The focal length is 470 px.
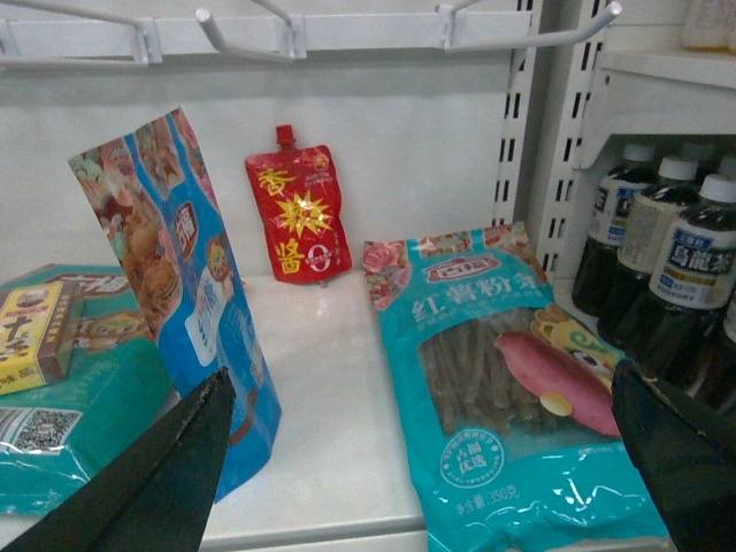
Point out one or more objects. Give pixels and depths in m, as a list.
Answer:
- teal snack bag [506,380]: 0.338 m

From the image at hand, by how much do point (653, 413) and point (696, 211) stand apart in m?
0.398

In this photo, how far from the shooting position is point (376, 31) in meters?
0.424

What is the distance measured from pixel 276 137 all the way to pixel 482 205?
9.93 inches

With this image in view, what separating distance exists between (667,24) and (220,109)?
0.466 metres

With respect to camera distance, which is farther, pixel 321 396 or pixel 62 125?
pixel 62 125

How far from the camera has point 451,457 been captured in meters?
0.304

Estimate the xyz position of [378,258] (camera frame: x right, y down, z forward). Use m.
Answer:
(0.002, -0.038, 0.549)

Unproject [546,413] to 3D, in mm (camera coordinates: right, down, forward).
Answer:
(113, 82, 308)

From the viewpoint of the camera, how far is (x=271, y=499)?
30.5 centimetres

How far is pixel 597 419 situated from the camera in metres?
0.305

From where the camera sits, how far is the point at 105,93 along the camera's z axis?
0.453 meters

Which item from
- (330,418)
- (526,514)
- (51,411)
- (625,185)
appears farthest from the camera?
(625,185)

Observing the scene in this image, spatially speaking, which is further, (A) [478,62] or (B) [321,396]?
(A) [478,62]

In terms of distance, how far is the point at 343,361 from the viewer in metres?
0.425

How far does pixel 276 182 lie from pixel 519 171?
289mm

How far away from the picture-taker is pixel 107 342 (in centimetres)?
36.2

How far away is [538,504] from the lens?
0.264 metres
